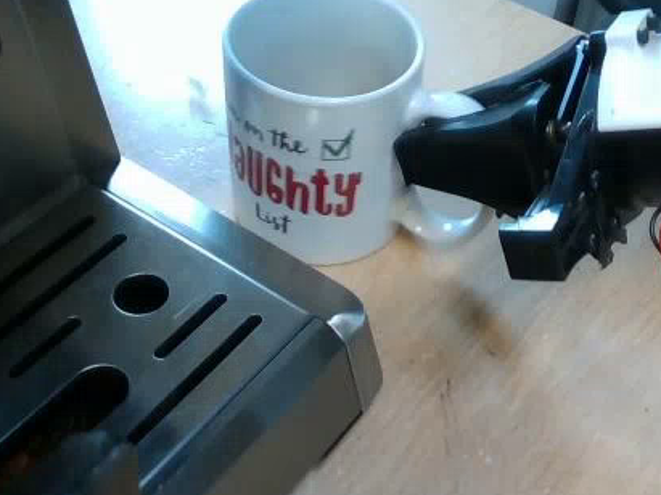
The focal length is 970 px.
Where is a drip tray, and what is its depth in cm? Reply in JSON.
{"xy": [100, 322], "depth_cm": 33.1}
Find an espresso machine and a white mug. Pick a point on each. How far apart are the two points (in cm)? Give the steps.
Espresso machine: pixel (114, 373), depth ≈ 32.1 cm
White mug: pixel (322, 57), depth ≈ 43.0 cm
Gap across the image ≈ 14.1 cm
Depth gap = 43.0 − 32.1 = 10.9 cm
Total distance = √(gap across the image² + depth gap²) = √(14.1² + 10.9²) = 17.8 cm
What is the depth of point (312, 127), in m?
0.368
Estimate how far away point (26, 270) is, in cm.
34.5
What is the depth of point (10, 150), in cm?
33.7
